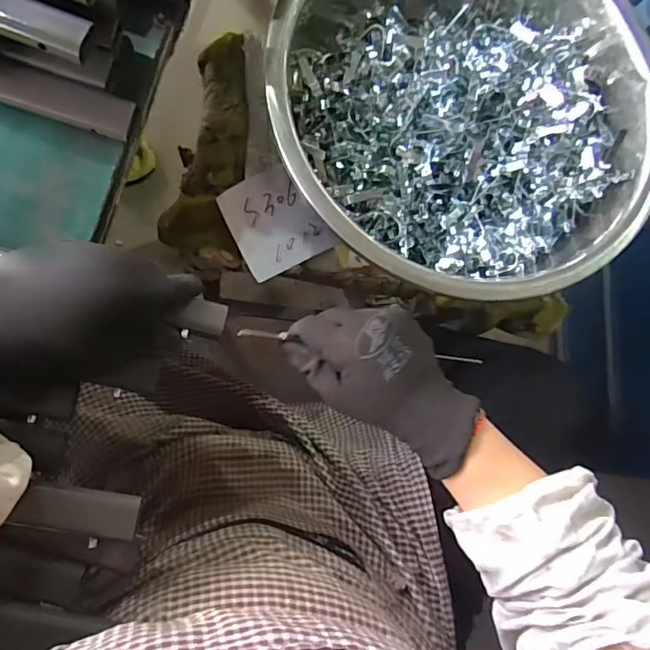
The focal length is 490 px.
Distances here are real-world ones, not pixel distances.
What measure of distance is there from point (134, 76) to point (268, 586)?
391 millimetres

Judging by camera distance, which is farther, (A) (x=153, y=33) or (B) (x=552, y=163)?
(B) (x=552, y=163)

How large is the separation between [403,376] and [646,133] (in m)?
0.38

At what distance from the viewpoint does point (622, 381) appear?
91.9cm

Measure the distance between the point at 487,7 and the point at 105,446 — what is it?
62.9 centimetres

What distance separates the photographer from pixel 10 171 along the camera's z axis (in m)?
0.35

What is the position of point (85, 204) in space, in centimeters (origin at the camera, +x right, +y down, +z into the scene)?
(-18.2, -8.9, 36.0)

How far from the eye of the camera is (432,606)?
43.8 centimetres

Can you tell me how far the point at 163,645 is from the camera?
0.20 m

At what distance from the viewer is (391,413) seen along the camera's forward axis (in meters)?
0.33

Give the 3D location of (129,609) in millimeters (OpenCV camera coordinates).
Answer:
(-135, 196, 308)

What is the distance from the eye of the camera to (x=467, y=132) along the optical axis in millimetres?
497

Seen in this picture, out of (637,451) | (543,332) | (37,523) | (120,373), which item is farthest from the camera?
(637,451)

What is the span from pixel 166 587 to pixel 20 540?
102mm

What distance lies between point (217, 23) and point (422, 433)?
123.8cm

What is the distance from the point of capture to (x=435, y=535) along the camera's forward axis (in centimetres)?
45.9

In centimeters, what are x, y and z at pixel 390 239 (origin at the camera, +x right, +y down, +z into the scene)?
(6.0, -8.0, 49.0)

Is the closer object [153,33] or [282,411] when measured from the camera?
[153,33]

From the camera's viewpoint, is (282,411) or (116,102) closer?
(116,102)

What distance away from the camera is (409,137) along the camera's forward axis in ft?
1.64

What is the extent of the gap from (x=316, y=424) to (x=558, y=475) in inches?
9.96

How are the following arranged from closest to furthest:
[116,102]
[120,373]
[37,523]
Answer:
[37,523], [120,373], [116,102]

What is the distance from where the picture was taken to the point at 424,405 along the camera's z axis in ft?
1.14
